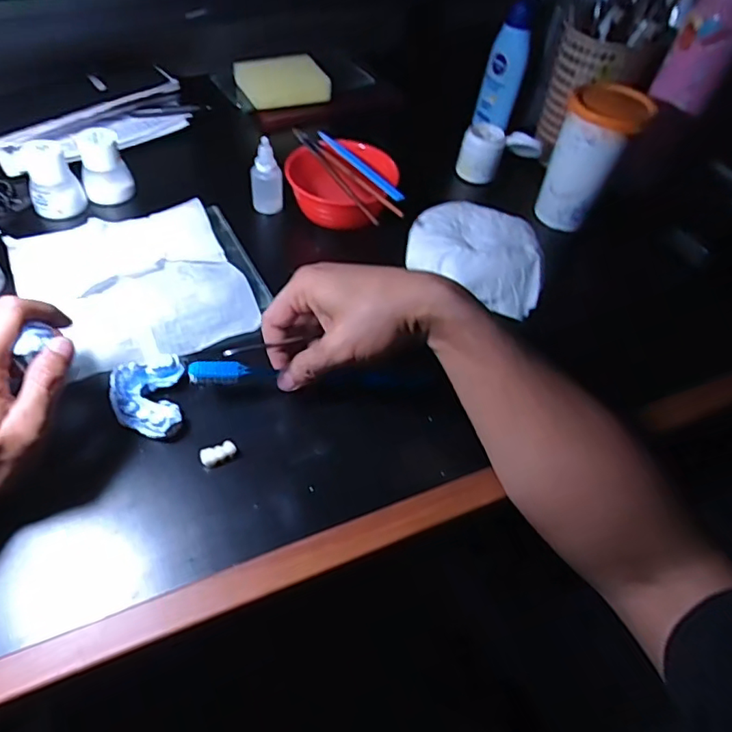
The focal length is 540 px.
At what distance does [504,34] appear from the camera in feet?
2.081

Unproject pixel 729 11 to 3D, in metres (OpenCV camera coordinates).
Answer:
(0.320, -0.314, 0.515)

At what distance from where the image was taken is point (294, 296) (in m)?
0.387

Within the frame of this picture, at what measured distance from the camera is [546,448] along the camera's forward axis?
35.4 centimetres

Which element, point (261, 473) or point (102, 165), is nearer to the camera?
point (261, 473)

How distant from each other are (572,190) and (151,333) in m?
0.432

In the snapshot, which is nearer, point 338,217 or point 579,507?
point 579,507

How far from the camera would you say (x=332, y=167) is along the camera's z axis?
0.539 m

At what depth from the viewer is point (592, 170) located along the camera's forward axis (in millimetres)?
542

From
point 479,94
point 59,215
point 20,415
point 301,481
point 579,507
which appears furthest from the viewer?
point 479,94

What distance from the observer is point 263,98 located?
2.303 ft

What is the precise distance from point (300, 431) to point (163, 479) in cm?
10.6

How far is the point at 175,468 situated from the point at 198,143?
502 mm

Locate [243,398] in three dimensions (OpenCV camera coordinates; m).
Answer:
(-0.098, 0.026, 0.423)

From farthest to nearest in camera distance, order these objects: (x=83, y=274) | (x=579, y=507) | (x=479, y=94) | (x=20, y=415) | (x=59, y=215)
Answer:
(x=479, y=94)
(x=59, y=215)
(x=83, y=274)
(x=579, y=507)
(x=20, y=415)

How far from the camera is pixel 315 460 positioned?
0.401 metres

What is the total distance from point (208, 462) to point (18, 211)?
361 millimetres

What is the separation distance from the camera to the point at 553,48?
64.6 cm

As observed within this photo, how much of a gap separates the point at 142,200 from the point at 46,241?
0.681 ft

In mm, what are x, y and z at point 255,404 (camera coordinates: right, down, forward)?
(-88, 31, 423)

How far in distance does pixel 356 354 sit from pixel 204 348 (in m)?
0.154

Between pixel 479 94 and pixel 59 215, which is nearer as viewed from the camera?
pixel 59 215

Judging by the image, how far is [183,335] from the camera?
448mm
